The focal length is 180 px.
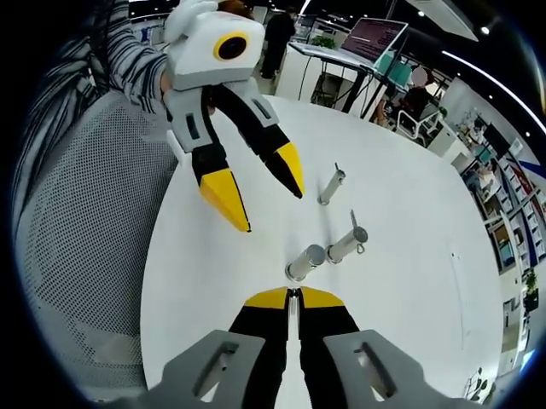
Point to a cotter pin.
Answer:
[292, 311]

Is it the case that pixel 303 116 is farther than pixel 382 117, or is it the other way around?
pixel 382 117

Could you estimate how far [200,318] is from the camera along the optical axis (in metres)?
0.147

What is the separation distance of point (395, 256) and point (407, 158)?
37.4cm

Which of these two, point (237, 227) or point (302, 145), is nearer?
point (237, 227)

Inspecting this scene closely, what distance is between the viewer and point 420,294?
0.211 metres

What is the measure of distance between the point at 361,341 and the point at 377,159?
421 millimetres

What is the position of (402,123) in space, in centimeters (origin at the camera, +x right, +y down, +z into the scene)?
(155.2, -112.9, 180.5)

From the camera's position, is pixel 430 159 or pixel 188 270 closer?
pixel 188 270

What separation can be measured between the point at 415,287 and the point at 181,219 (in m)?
0.362

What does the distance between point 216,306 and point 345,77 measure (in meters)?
2.076

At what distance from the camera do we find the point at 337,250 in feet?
0.653

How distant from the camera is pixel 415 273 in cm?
23.2

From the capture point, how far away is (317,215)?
25.1 centimetres

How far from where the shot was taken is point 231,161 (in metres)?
0.272

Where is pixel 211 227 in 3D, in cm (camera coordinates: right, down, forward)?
(-8.8, 2.3, 20.6)

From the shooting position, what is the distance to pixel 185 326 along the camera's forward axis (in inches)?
5.37

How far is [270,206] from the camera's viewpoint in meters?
0.241
